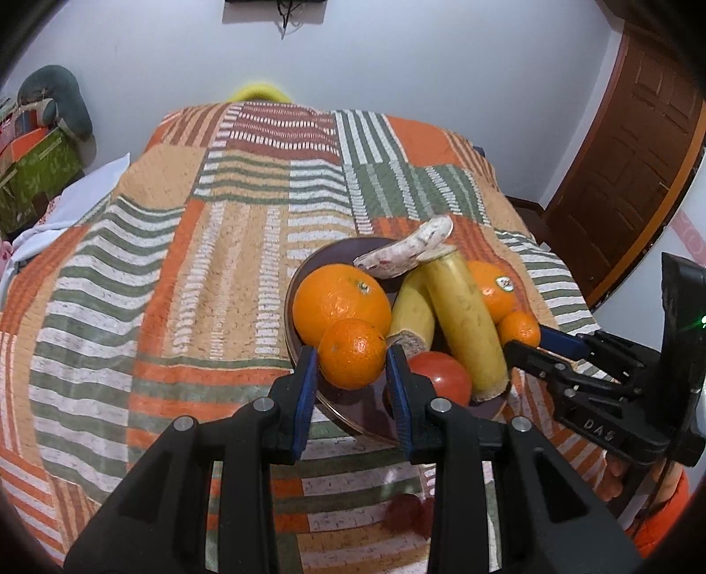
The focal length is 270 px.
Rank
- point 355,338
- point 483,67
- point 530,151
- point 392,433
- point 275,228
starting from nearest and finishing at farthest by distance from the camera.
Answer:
point 355,338 → point 392,433 → point 275,228 → point 483,67 → point 530,151

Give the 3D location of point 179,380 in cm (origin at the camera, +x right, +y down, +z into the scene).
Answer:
(-11.5, 6.3, 14.3)

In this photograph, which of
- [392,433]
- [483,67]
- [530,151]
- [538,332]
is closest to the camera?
[392,433]

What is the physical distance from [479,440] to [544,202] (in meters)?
2.346

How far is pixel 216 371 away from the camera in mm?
155

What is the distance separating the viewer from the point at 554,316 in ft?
0.861

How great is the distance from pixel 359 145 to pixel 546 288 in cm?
35.8

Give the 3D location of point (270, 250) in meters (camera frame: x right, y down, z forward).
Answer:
(-0.077, -0.032, 0.241)

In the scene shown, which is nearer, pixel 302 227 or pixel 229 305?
pixel 229 305

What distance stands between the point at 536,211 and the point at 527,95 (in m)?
1.025

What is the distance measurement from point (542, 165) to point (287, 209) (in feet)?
6.734

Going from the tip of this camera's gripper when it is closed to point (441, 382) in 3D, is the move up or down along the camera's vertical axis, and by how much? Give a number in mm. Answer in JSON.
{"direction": "down", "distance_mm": 19}

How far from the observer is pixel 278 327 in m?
0.185

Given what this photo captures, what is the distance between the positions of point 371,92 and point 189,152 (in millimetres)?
1044

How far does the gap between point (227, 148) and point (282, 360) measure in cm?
30.1

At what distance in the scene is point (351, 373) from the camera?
0.110m

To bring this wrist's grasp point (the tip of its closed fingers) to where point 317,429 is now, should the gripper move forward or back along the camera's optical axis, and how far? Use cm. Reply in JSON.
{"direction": "forward", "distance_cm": 2.0}

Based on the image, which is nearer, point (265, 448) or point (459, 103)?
point (265, 448)

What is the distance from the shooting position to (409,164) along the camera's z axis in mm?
387

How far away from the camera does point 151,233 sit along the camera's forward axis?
21.2cm

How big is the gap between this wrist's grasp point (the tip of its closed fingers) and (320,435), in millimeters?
65

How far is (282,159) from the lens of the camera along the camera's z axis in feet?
1.112

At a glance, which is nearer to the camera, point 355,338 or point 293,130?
point 355,338

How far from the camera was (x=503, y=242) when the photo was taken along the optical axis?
0.345 m

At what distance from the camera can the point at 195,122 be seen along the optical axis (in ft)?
1.022

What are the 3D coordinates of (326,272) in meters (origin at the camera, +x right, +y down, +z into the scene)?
(-0.017, -0.007, 0.162)

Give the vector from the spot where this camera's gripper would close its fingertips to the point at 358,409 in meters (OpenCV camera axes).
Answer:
(0.002, 0.038, 0.017)
